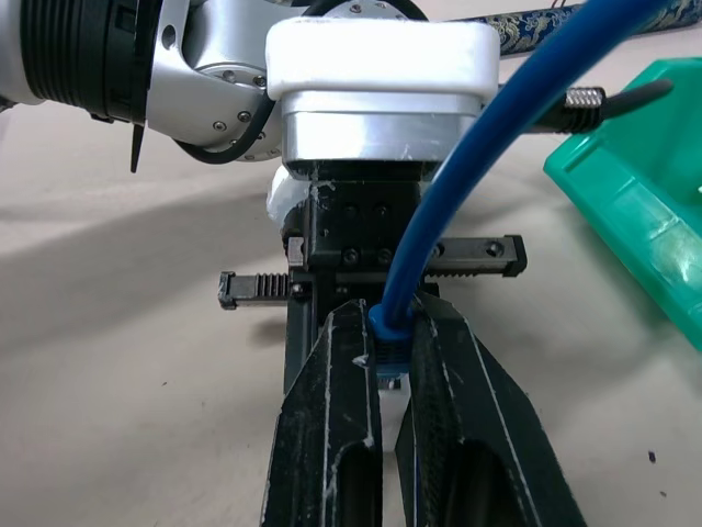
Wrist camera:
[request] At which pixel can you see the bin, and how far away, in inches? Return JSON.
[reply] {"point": [641, 192], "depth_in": 7}
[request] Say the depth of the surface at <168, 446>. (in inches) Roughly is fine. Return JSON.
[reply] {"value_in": 6}
